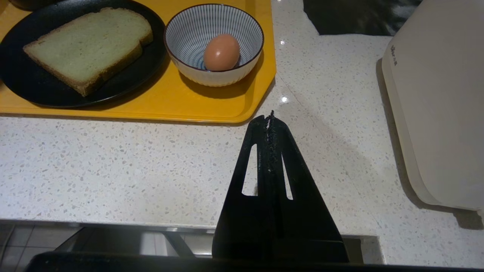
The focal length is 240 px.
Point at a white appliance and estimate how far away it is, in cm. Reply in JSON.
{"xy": [432, 61], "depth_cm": 23.9}
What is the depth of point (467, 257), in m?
0.249
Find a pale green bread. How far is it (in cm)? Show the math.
Pixel: (88, 49)
Edge pixels: (51, 73), (145, 19)
Size in the image = sqrt((145 - 51)^2 + (73 - 19)^2) = 108 px
Real size: about 13.5 cm
Distance from the camera = focal length * real size / size in the image = 240 * 13.5 / 108 = 30.0 cm
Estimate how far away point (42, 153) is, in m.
0.264
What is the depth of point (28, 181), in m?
0.249
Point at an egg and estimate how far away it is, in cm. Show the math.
Pixel: (222, 49)
Edge pixels: (204, 52), (239, 52)
Size in the image = 239 - 204 = 35 px
Real size: about 4.2 cm
Distance from the camera = focal length * real size / size in the image = 240 * 4.2 / 35 = 28.8 cm
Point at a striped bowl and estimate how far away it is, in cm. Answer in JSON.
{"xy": [205, 21], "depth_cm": 31.5}
